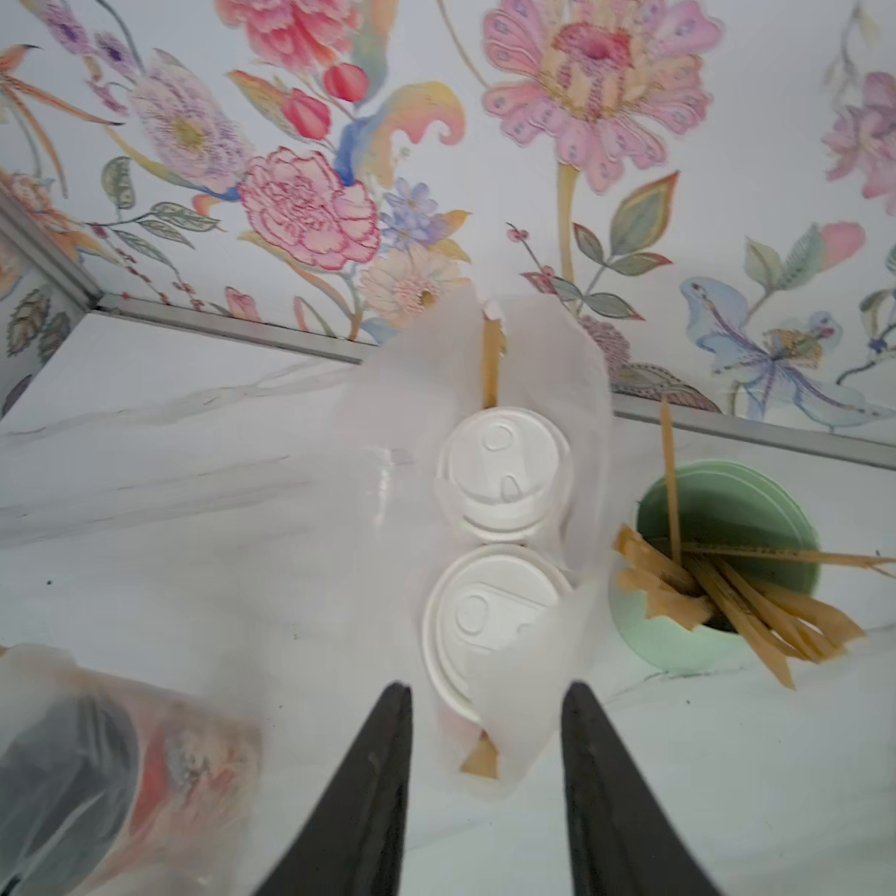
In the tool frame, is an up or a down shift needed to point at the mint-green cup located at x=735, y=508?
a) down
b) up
a
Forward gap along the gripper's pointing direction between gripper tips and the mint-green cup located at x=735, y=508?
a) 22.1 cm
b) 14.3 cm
a
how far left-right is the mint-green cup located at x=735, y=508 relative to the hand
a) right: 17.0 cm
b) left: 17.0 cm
a
